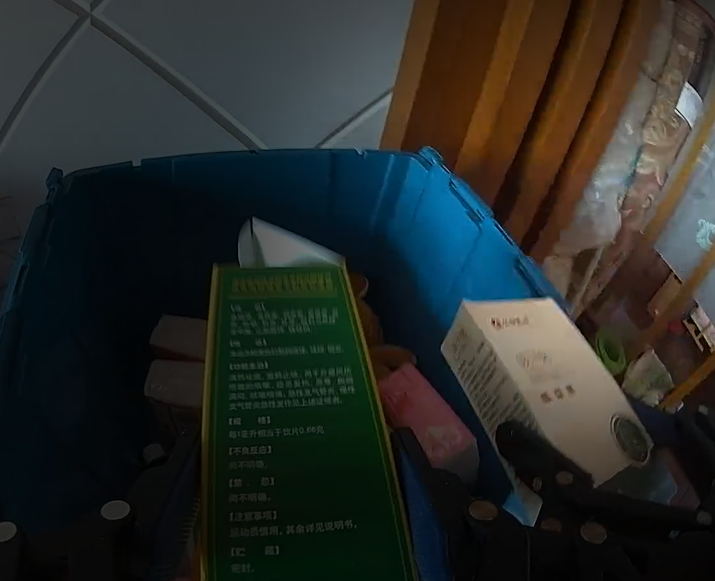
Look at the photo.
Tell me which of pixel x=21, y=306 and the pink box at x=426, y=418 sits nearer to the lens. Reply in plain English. In the comparison between pixel x=21, y=306 and the pink box at x=426, y=418, the closer to the camera is pixel x=21, y=306.
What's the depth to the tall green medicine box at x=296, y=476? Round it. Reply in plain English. Seen from the camera, the tall green medicine box at x=296, y=476 lies at a depth of 10 cm.
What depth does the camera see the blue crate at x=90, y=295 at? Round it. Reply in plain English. From where the picture was taken, the blue crate at x=90, y=295 is about 31 cm away.
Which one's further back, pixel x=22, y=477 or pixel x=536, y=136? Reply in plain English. In this photo, of pixel x=22, y=477 and pixel x=536, y=136, the more distant one is pixel x=536, y=136.
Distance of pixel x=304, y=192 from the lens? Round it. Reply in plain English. The z-distance from the camera to pixel x=304, y=192 is 42 cm.
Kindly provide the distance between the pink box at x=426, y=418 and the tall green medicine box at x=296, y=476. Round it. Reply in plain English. The pink box at x=426, y=418 and the tall green medicine box at x=296, y=476 are 27 cm apart.
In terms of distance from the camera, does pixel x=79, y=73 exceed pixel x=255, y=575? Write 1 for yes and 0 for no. 1
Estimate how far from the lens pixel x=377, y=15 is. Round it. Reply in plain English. Measured from the camera, pixel x=377, y=15 is 50 cm away.
